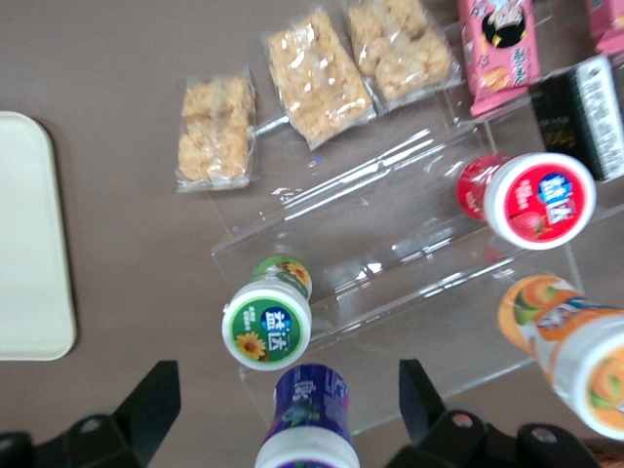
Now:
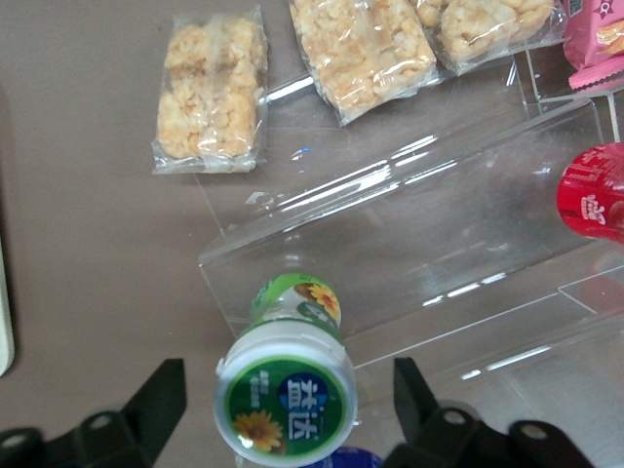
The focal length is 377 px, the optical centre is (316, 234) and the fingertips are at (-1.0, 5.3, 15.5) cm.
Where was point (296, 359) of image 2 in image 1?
[270, 298]
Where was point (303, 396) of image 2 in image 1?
[276, 322]
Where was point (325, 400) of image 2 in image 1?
[289, 324]
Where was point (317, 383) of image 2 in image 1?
[284, 313]
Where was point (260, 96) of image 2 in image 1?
[251, 131]
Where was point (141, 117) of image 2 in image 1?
[166, 152]
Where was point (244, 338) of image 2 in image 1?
[239, 291]
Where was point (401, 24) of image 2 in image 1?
[346, 77]
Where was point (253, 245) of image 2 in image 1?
[249, 238]
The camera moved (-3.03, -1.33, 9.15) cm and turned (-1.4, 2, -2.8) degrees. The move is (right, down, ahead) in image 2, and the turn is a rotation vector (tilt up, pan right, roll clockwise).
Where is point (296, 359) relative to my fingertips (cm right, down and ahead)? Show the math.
Match in image 1: (270, 298)
Lens distortion: small
With the camera's turn undone = (270, 298) rotated by (1.4, -2, 2.8) degrees = (254, 286)
Disparity in y = 286 - 359 = -73 px
Pixels from centre = 286 - 234 = 52 px
Depth = (focal length × move down - pixels from centre × move ahead) / disparity = (377 × (-1.33) - 52 × 9.15) / (-73) = (-501.41 - 475.8) / (-73) = -977.21 / (-73) = 13.4 cm
Right of the camera = (x - centre x) × depth / focal length = (296 - 316) × 13.4 / 377 = -0.7 cm
Down from the camera = (y - centre y) × depth / focal length = (359 - 234) × 13.4 / 377 = 4.4 cm
From the fingertips = (right, down, depth) - fingertips = (-0.7, 4.4, 13.4) - (-1.0, 5.3, 15.5) = (0.3, -0.9, -2.1) cm
Between the fingers? maybe
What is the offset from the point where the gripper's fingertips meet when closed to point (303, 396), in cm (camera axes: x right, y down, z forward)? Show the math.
Match in image 1: (276, 322)
Lens distortion: small
With the camera's turn undone = (276, 322) rotated by (1.4, -2, 2.8) degrees = (259, 310)
Disparity in y = 310 - 396 = -86 px
Pixels from centre = 310 - 234 = 76 px
Depth = (focal length × move down - pixels from centre × move ahead) / disparity = (377 × (-1.33) - 76 × 9.15) / (-86) = (-501.41 - 695.4) / (-86) = -1196.81 / (-86) = 13.9 cm
Right of the camera = (x - centre x) × depth / focal length = (303 - 316) × 13.9 / 377 = -0.5 cm
Down from the camera = (y - centre y) × depth / focal length = (396 - 234) × 13.9 / 377 = 6.0 cm
From the fingertips = (right, down, depth) - fingertips = (-0.5, 6.0, 13.9) - (-1.0, 5.3, 15.5) = (0.5, 0.7, -1.6) cm
Between the fingers? yes
